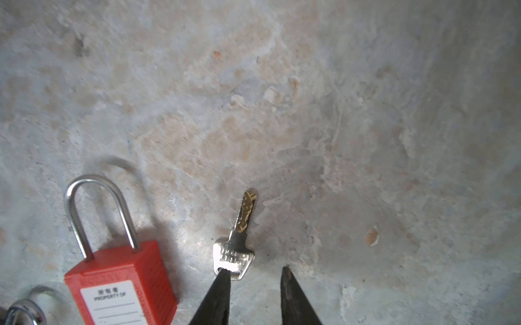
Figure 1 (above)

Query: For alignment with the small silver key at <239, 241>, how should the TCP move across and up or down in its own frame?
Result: left by 6 mm, up by 7 mm
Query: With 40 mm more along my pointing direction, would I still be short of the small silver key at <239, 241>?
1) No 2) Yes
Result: 1)
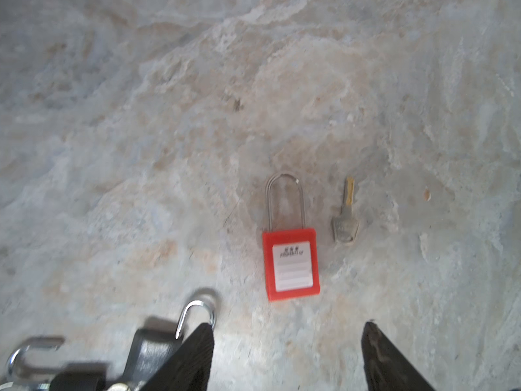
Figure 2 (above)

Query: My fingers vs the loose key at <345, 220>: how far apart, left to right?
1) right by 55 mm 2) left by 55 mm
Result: 1)
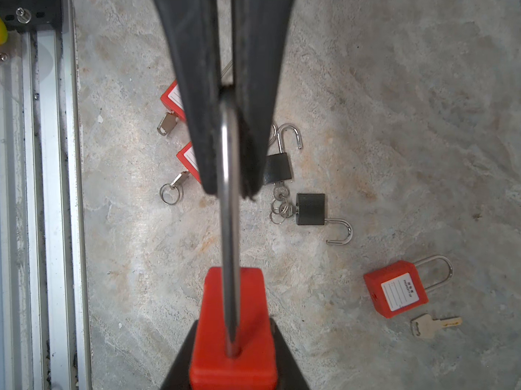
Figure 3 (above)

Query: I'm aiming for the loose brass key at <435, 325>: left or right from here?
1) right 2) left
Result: 1)
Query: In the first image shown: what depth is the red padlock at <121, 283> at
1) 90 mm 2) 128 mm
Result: 1)
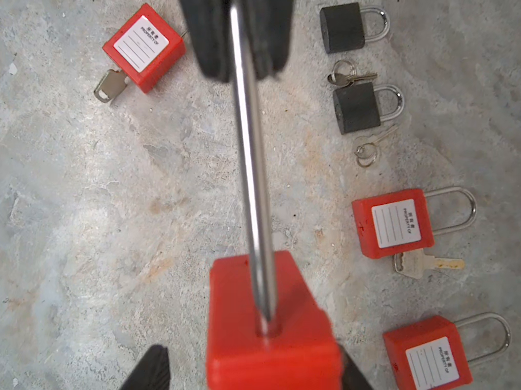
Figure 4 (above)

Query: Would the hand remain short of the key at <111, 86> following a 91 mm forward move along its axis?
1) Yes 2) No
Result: 1)
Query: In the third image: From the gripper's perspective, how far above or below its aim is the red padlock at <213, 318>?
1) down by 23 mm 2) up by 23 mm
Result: 2)
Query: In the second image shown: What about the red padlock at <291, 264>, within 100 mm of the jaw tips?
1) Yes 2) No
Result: 1)
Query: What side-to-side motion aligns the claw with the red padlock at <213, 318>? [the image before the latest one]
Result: left by 4 mm
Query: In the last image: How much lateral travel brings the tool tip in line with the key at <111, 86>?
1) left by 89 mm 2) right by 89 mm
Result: 1)
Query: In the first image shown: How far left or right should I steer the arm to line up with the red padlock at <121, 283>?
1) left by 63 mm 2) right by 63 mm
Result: 1)
